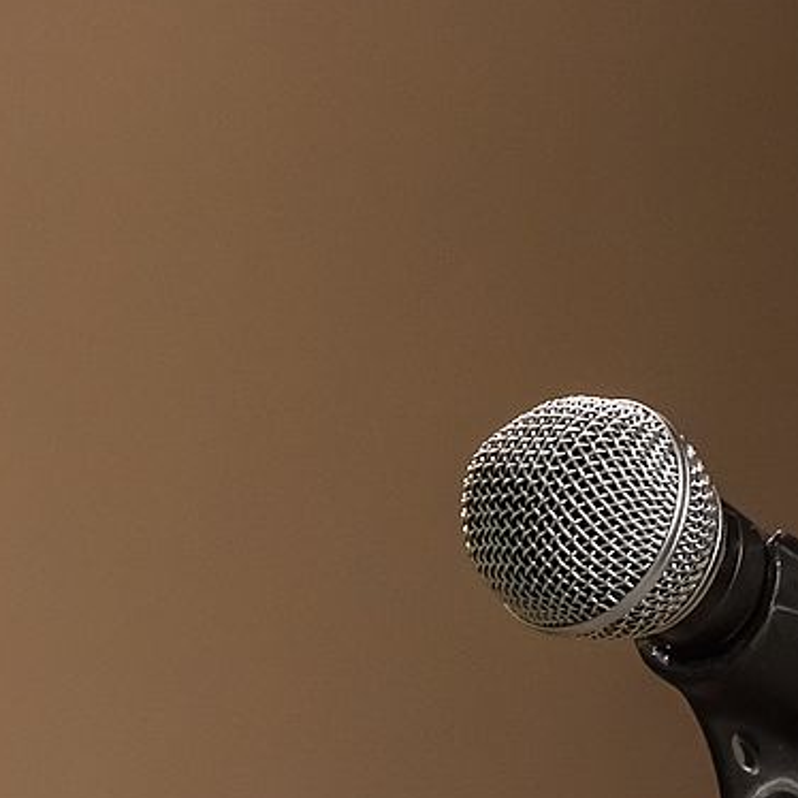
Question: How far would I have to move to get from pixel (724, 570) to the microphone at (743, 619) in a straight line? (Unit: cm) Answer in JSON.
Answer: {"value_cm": 1.3}

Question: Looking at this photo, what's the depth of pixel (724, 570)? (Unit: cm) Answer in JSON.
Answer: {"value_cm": 61.5}

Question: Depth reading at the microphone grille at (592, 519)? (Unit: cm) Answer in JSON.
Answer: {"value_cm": 60.1}

